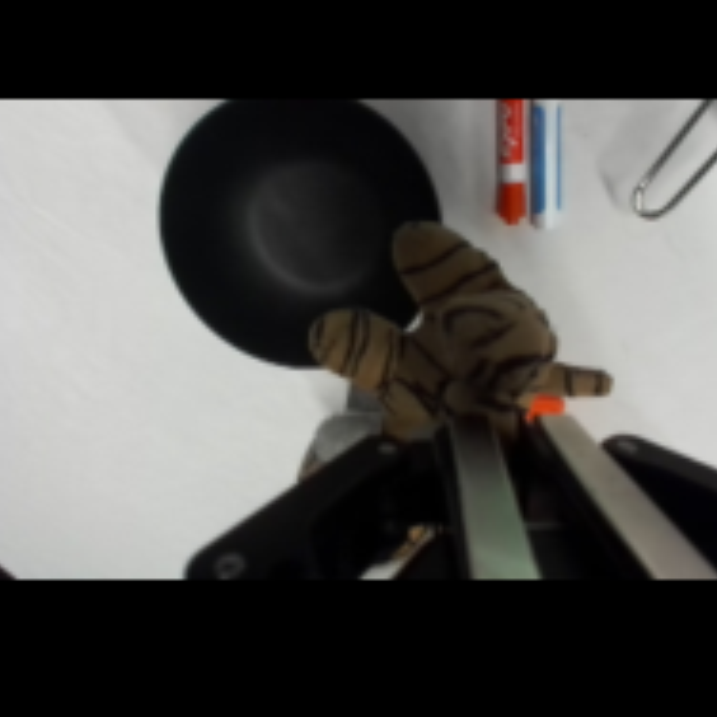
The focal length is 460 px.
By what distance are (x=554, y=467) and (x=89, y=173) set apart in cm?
37.2

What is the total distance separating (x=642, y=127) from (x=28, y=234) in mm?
450

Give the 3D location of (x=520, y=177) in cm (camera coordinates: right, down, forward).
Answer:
(11.0, -12.3, 30.3)

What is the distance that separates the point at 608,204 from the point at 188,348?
34.2 cm

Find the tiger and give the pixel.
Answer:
(440, 337)

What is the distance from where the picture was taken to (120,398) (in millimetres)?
415

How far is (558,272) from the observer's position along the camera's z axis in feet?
1.114

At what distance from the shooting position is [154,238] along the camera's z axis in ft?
1.164

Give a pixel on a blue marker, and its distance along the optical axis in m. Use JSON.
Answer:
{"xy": [543, 162], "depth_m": 0.296}

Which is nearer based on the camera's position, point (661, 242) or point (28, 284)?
point (661, 242)

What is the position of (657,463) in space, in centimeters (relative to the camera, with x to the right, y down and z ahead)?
(6.5, 2.3, 9.8)

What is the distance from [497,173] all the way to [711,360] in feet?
0.762

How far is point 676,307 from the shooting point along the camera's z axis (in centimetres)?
34.2

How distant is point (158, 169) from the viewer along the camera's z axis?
0.334 metres

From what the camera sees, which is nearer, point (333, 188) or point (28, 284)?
point (333, 188)

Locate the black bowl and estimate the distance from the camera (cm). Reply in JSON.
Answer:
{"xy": [287, 219], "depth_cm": 34.0}

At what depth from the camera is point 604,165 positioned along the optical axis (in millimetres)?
307

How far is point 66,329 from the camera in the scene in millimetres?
391

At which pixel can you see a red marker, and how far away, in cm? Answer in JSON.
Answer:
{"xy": [509, 158], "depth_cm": 29.8}

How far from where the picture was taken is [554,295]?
347 mm

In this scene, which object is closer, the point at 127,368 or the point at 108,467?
the point at 127,368
